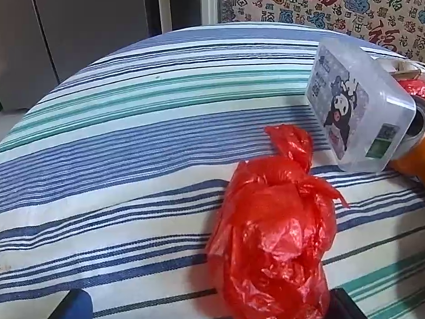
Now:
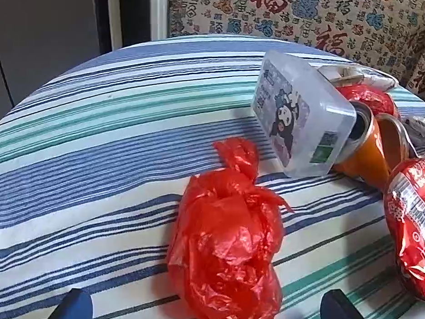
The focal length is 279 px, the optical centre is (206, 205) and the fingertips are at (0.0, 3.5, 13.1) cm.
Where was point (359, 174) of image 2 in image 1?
[415, 173]
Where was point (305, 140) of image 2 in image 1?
[362, 132]
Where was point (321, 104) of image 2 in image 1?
[380, 93]
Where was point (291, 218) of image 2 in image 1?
[344, 215]
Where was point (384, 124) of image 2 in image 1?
out of view
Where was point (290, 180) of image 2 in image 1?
[344, 174]
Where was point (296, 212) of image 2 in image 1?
[349, 209]
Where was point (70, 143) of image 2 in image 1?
[113, 122]
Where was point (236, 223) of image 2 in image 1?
[286, 214]
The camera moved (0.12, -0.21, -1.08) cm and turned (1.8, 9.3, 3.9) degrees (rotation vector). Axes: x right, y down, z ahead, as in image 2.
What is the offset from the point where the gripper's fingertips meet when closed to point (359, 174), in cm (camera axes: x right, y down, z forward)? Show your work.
Same point in image 1: (415, 173)
Lens distortion: too large to triangulate
Depth by eye ≈ 17.2 cm
Right of the camera ≈ 10.6 cm
Down from the camera ≈ -2.2 cm
From the fingertips = (right, down, depth) - fingertips = (10.6, -2.2, 17.2) - (0.0, 3.5, 13.1) = (10.6, -5.7, 4.1) cm
Between the fingers? no
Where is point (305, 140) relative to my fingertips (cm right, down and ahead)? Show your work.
Same point in image 1: (362, 132)
Lens distortion: too large to triangulate
Depth by eye ≈ 15.0 cm
Right of the camera ≈ 5.7 cm
Down from the camera ≈ -3.8 cm
From the fingertips = (right, down, depth) - fingertips = (5.7, -3.8, 15.0) - (0.0, 3.5, 13.1) = (5.7, -7.3, 1.9) cm
Between the fingers? no
